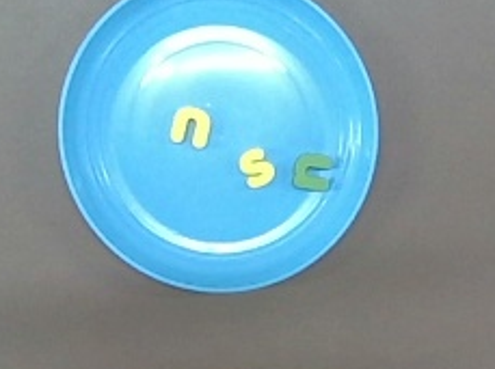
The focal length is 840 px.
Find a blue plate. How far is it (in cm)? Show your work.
Pixel: (217, 102)
Edge pixels: (59, 130), (377, 130)
Span in the image = 377 - 59 = 318 px
Physical span ≈ 19.7 cm
Depth = focal length × physical span / span in the image = 840 × 19.7 / 318 = 52.0 cm
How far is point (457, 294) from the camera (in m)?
0.584
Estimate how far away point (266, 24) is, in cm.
52.2
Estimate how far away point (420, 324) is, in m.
0.587
